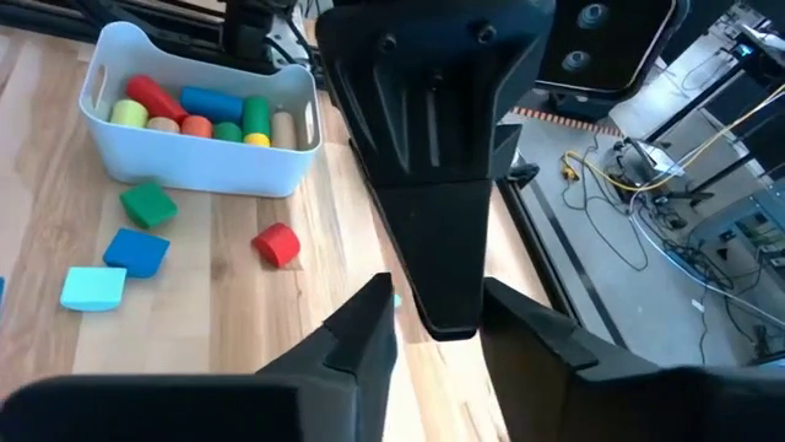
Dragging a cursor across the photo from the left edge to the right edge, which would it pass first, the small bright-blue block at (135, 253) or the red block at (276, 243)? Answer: The small bright-blue block
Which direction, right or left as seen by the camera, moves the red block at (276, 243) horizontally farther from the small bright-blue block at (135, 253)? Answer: Right
